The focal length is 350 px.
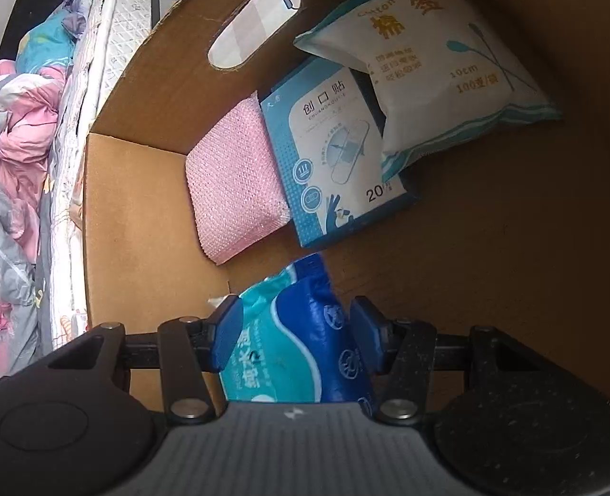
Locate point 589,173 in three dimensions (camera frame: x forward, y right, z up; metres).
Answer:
(0.122, 0.131, 0.031)

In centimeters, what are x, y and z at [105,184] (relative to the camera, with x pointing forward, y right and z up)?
(22.7, -14.5, 4.4)

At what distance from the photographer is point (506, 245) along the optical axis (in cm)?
15.0

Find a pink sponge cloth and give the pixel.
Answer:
(232, 197)

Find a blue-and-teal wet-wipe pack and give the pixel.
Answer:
[294,339]

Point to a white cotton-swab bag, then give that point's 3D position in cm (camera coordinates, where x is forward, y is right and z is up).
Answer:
[436,73], at (13.5, 5.9, 7.5)

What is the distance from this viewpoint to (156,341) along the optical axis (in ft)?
0.286

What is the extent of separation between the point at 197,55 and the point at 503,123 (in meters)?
0.192

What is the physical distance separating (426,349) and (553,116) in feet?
0.419

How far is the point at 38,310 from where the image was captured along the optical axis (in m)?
0.755

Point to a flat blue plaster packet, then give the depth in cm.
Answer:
(332,154), 19.2 cm

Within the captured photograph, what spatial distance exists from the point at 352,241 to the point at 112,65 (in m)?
0.996

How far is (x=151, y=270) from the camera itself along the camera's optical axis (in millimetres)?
229

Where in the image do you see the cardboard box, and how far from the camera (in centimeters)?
[137, 216], 23.8 centimeters

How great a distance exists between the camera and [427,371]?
0.237ft

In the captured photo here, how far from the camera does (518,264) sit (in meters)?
0.146

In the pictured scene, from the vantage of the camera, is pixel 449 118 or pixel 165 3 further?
pixel 165 3

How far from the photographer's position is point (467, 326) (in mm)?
160

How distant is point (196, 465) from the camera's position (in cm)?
4.5

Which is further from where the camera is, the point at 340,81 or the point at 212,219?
the point at 212,219

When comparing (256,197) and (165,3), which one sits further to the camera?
(165,3)

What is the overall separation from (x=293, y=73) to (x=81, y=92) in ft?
2.455
